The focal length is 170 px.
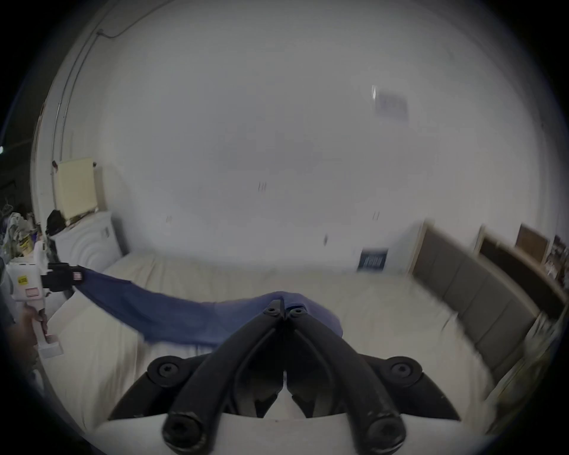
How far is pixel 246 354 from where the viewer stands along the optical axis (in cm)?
5.7

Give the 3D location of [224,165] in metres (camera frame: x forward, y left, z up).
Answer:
(0.796, 0.309, 0.321)

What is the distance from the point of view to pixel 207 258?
931 millimetres

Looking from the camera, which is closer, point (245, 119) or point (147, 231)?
point (245, 119)

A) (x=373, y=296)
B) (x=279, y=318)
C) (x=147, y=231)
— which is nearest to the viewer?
(x=279, y=318)

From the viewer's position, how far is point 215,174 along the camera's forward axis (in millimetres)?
815

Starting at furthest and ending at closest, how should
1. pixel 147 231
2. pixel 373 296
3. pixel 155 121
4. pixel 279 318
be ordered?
pixel 147 231 > pixel 155 121 > pixel 373 296 > pixel 279 318

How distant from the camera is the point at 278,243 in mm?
933

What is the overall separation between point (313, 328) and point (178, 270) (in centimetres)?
94.0

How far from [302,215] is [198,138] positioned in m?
0.70

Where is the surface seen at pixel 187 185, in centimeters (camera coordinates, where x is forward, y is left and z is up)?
(84.1, 55.4, 24.1)

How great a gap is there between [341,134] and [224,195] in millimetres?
673

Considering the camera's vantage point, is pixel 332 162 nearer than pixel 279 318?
No

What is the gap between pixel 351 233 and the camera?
0.89 m

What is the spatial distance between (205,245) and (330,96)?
108.8 cm

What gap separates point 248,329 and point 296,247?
2.845 feet

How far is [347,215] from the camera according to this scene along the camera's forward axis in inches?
33.53

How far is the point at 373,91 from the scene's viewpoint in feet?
1.99

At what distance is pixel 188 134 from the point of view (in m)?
0.74

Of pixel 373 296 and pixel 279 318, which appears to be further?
pixel 373 296

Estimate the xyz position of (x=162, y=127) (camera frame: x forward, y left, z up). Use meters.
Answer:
(0.715, 0.728, 0.601)

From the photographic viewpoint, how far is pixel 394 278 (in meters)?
0.70

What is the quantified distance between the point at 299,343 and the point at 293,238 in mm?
843
